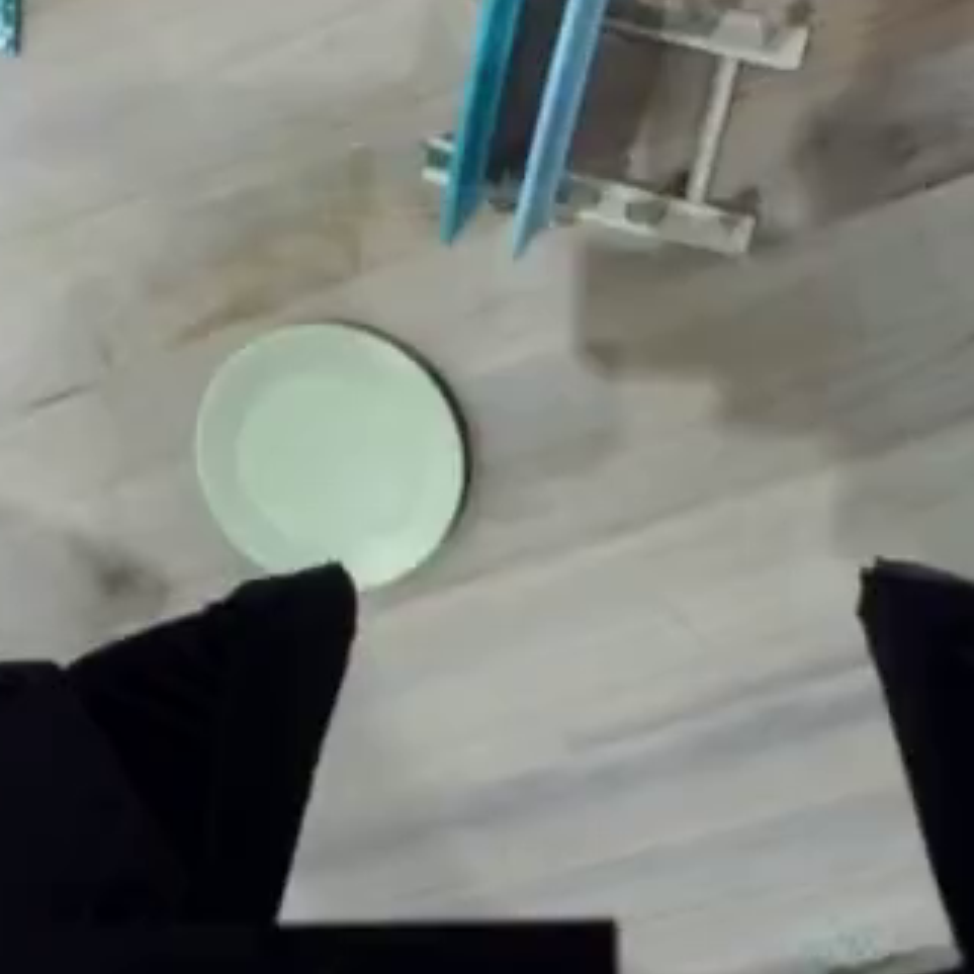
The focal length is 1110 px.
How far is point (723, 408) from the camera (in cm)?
44.7
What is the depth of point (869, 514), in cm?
45.2
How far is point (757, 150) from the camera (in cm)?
41.9
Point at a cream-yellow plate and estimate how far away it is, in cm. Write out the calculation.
Pixel: (332, 465)
Edge pixels: (199, 430), (465, 476)
Apparent size = √((465 - 199)² + (476 - 430)²) = 270 px
True size ≈ 11.5 cm
Depth = focal length × true size / apparent size = 1110 × 11.5 / 270 = 47.3 cm
